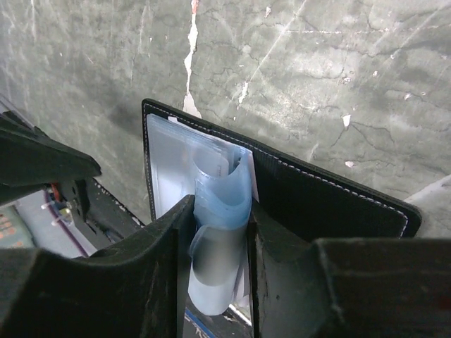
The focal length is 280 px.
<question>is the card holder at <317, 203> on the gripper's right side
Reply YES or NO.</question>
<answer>YES</answer>
